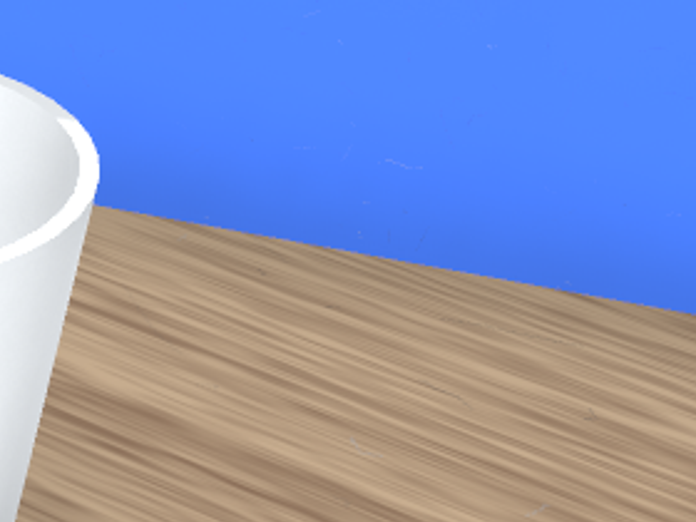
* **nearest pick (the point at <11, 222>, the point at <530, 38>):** point at <11, 222>
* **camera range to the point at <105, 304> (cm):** 45
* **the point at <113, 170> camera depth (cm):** 48
